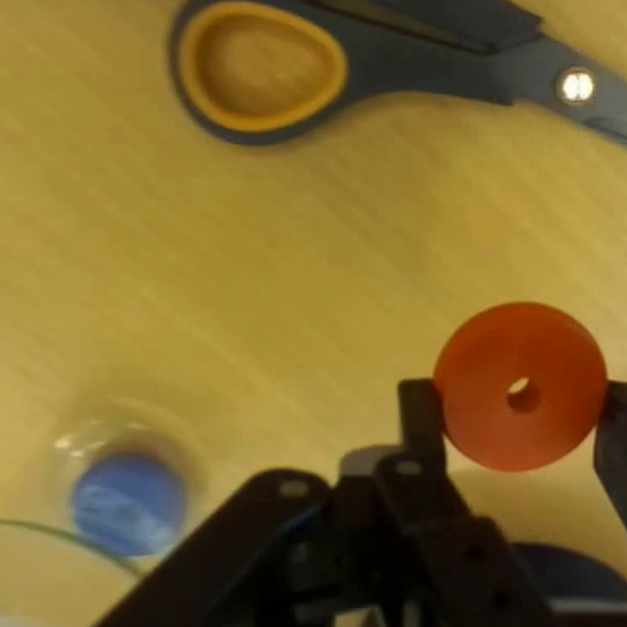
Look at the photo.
check: width of the round blue block near (126, 502) < 5.6 centimeters? (Y/N)
Y
The round orange block near (520, 370) and the round blue block near (126, 502): which one is nearer to the camera? Use a full sentence.
Between the round orange block near (520, 370) and the round blue block near (126, 502), the one closer to the camera is the round orange block.
depth from camera for the scissors
Report lengths in centimetres. Use a full sentence.
In camera coordinates, the scissors has a depth of 20.4 centimeters.
how far apart the round orange block near (520, 370) and the round blue block near (126, 502)
Report lengths in centimetres. Use a full sentence.
Between the round orange block near (520, 370) and the round blue block near (126, 502), the distance is 15.3 centimeters.
